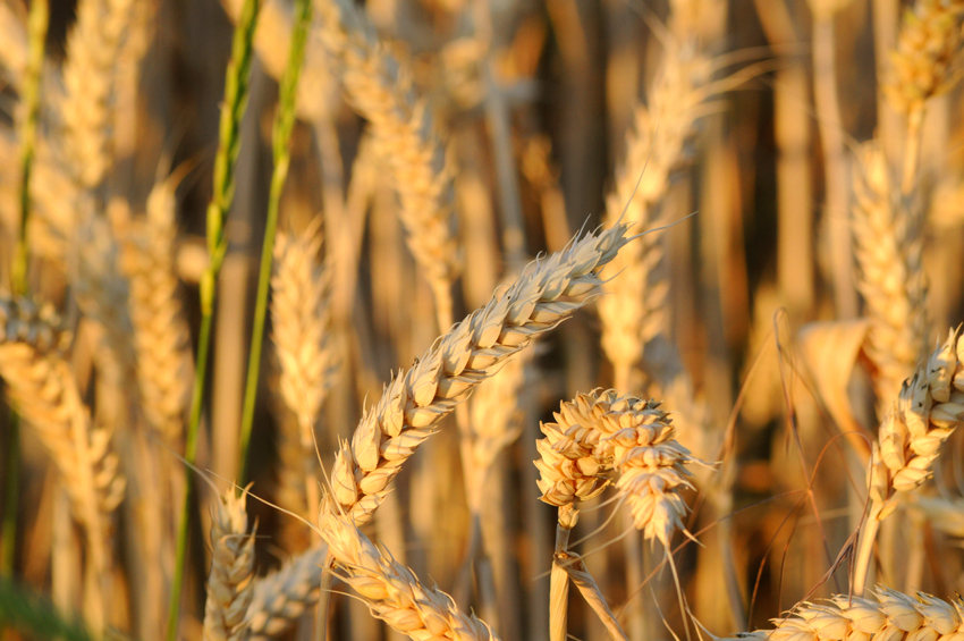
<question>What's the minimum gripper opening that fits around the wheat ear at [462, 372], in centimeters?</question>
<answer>about 1.1 centimeters</answer>
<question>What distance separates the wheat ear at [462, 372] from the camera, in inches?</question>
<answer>about 5.3 inches</answer>
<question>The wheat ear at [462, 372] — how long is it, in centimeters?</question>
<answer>about 10.0 centimeters</answer>
